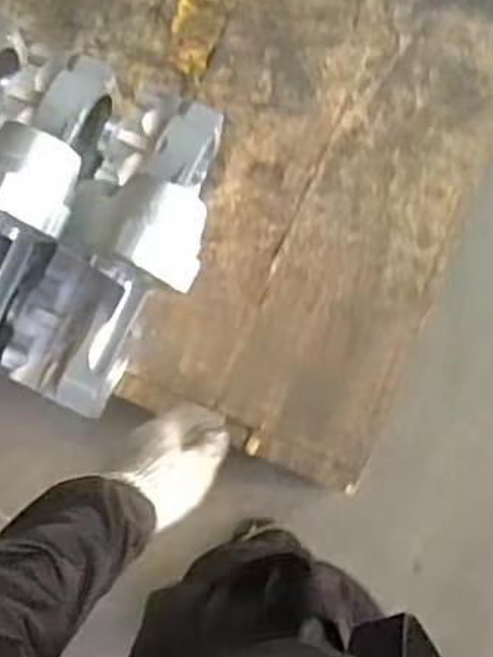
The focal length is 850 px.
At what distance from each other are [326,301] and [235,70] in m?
0.405

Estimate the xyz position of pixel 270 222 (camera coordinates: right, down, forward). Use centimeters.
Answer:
(3.7, -17.0, 138.7)

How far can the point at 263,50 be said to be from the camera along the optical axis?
1.416 metres

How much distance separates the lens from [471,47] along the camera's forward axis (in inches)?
57.68

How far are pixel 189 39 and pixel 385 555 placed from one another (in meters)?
0.911

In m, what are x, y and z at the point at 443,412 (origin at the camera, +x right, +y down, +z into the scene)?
(0.333, 0.144, 1.472)

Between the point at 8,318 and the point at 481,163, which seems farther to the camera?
the point at 481,163

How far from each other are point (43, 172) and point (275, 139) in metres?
0.471

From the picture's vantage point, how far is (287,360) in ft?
4.418

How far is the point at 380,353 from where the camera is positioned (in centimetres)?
135.1

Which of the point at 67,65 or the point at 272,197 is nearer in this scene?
the point at 67,65

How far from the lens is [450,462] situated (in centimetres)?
146.7

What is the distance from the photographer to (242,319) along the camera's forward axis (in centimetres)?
136.1

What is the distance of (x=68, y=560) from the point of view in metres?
0.474

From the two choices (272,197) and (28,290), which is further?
(272,197)

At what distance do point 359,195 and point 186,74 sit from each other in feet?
1.122

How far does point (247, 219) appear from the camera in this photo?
1388 mm

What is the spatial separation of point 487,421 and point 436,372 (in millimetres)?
123

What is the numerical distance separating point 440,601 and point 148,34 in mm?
1057

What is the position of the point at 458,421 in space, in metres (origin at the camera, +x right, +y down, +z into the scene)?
(0.359, 0.160, 1.476)

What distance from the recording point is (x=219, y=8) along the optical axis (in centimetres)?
142.5
